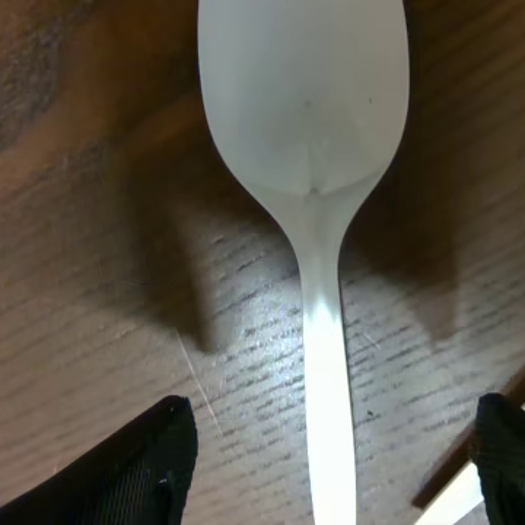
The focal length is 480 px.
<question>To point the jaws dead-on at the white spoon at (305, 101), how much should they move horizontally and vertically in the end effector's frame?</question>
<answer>left by 0.4 centimeters; up by 6.1 centimeters</answer>
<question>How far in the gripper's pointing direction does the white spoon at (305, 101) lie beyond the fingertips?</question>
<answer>2.2 centimeters</answer>
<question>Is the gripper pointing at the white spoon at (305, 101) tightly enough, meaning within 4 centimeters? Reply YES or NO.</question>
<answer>NO</answer>
